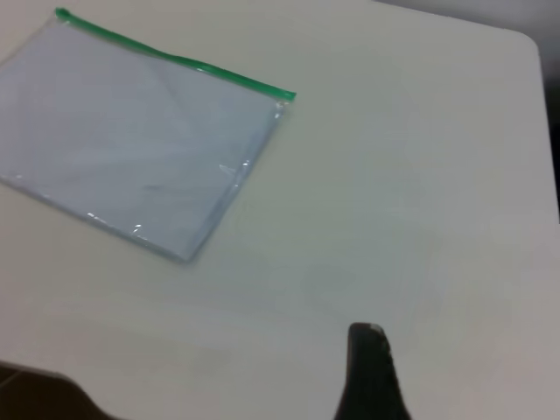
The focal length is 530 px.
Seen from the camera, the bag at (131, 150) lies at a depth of 0.565 meters.
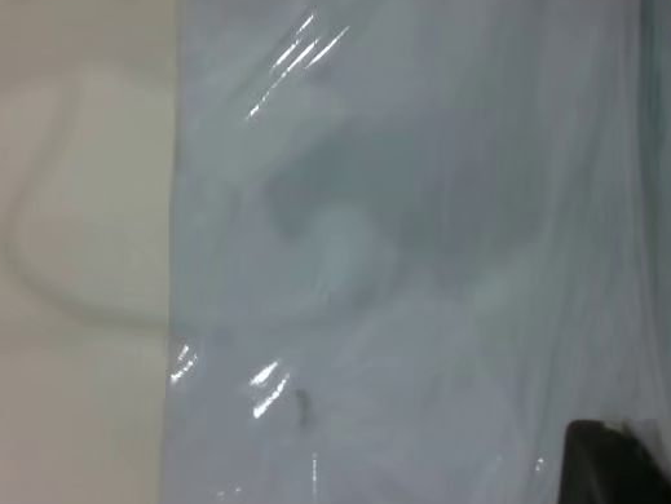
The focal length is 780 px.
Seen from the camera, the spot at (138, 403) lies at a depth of 0.271 meters.
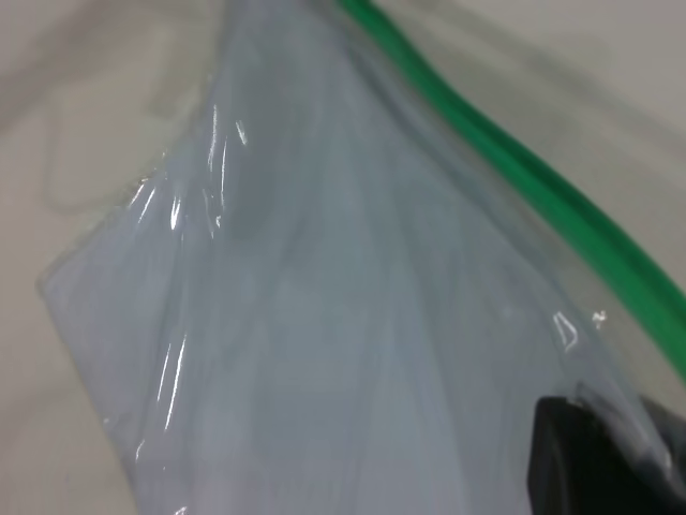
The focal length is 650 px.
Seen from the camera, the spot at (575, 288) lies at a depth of 0.242 meters.
